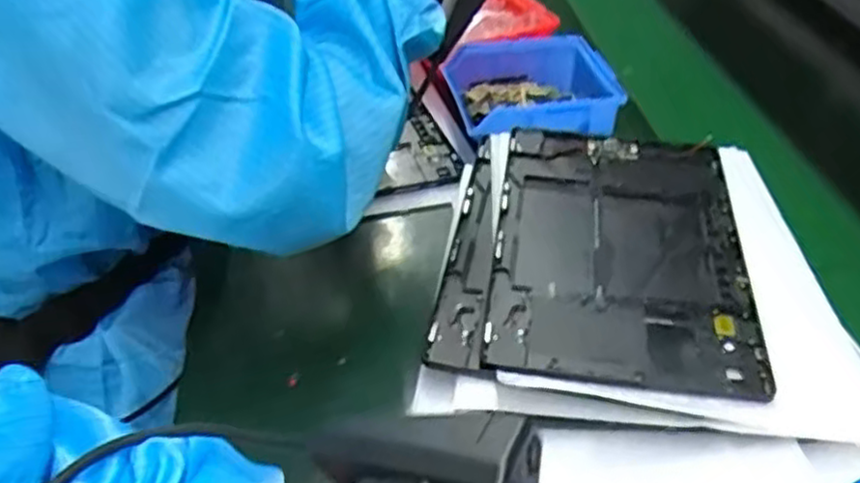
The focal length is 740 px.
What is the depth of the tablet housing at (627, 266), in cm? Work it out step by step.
Edges: (482, 352), (767, 352)
Physical size ~ 18.5 cm
Apparent size = 767 - 482 = 285 px
Distance from the camera = focal length * physical size / apparent size = 740 * 18.5 / 285 = 48.0 cm
